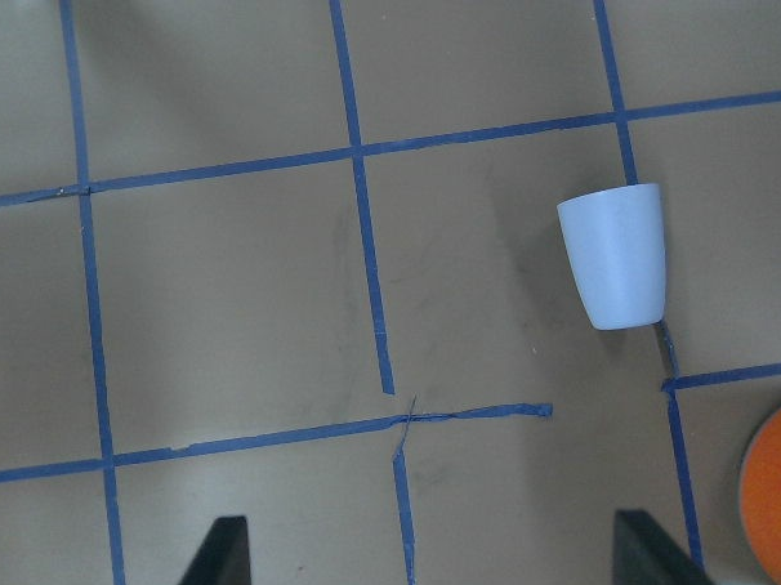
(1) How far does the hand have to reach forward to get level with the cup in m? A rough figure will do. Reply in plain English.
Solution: 0.31 m in the pointing direction.
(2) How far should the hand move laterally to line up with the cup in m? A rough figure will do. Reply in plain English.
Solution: It comes to 0.16 m to the right.
